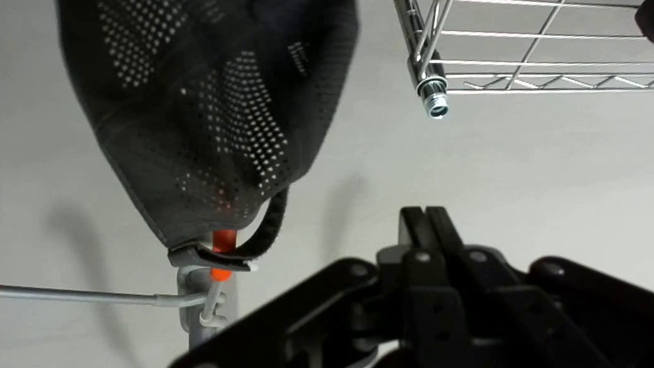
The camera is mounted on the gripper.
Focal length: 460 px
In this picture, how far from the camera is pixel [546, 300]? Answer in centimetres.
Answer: 9.8
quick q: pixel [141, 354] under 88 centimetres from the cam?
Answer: Yes.
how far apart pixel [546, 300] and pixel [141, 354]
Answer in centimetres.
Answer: 62.6
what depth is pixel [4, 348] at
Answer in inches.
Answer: 24.6
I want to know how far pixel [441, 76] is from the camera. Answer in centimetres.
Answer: 39.2
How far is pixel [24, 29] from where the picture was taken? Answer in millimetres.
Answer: 940
